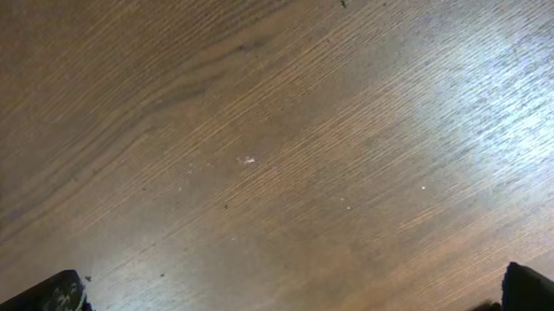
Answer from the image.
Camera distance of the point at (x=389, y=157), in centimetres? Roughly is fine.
Close to 30 cm.
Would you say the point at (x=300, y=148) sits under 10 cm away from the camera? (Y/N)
N
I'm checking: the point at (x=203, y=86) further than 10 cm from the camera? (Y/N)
Y
